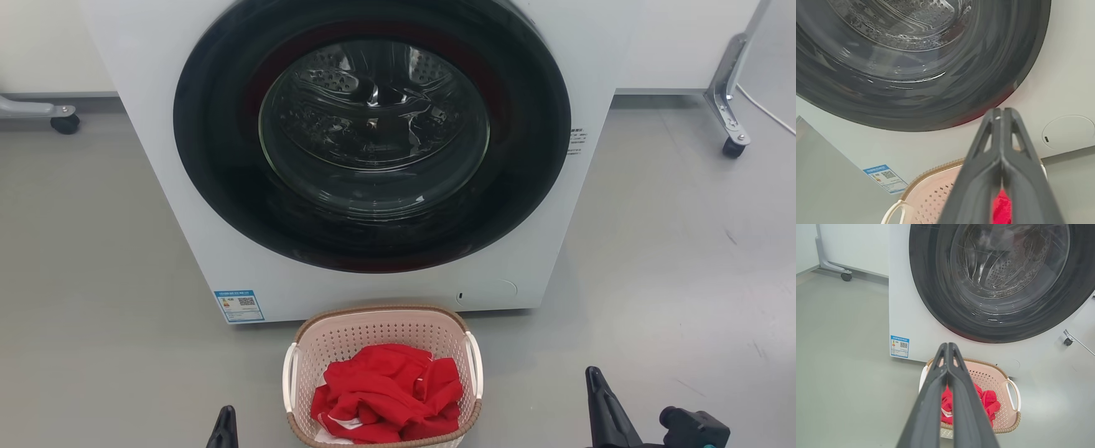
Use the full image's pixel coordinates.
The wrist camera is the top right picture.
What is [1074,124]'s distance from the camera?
0.529 meters

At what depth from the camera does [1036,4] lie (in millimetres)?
376

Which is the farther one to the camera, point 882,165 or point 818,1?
point 882,165

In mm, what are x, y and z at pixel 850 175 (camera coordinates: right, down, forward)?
(-295, 207, 999)

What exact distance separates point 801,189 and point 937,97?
80.1cm

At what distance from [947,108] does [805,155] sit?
975 millimetres

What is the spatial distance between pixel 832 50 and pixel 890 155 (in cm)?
24.6

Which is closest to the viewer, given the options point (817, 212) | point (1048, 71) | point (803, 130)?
point (1048, 71)

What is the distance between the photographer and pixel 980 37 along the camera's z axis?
44.6 centimetres

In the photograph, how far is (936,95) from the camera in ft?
1.672

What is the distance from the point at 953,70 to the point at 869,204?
1.728 feet

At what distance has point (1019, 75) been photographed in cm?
45.5

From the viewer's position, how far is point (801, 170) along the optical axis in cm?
120.6

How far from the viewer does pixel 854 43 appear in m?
0.540

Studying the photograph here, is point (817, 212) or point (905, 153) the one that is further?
point (817, 212)

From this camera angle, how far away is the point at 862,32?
0.532 m

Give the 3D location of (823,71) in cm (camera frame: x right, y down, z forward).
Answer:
(-20.5, -7.0, 54.5)
